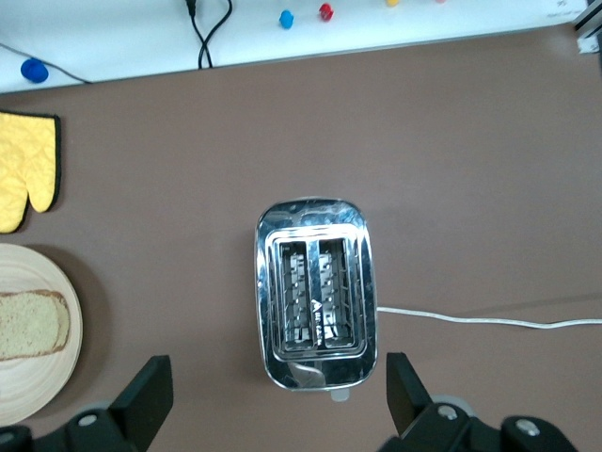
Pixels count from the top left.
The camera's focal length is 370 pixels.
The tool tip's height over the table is 48.7 centimetres.
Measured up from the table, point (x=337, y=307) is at 8.8 centimetres.
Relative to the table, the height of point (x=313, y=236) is 18.5 centimetres.
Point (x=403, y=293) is 0.0 centimetres above the table.
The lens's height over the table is 65.5 centimetres.
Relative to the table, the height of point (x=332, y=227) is 18.6 centimetres.
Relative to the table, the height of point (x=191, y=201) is 0.0 centimetres.
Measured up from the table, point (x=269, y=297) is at 18.4 centimetres.
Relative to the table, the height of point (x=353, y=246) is 17.9 centimetres.
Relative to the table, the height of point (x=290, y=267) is 5.2 centimetres.
